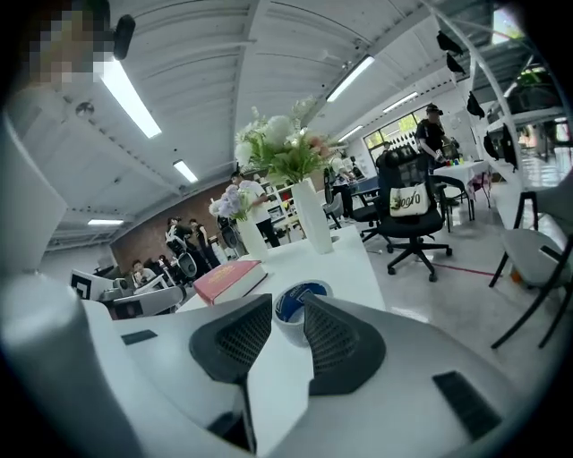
Find the real distance, not the image one, between the point at column 253, row 148 and the point at column 226, row 148.
Options: 364 cm | 173 cm
364 cm
Find the real distance, not the image one, between the point at column 342, row 298 and the point at column 286, row 290.
Options: 17 cm | 9 cm
9 cm
Find the real distance, not the image one, between the point at column 196, row 211 and the point at column 286, row 273.
Options: 1103 cm | 466 cm | 717 cm | 303 cm
466 cm
I want the depth gap: how far behind the point at column 253, row 148 is the point at column 286, row 273?
Options: 11 cm | 6 cm
11 cm
does the camera sit more than 49 cm from the point at column 342, row 298
Options: Yes | No
No
Say which is nearer to the lens: the point at column 196, row 211 or the point at column 286, row 290.
Options: the point at column 286, row 290 | the point at column 196, row 211
the point at column 286, row 290
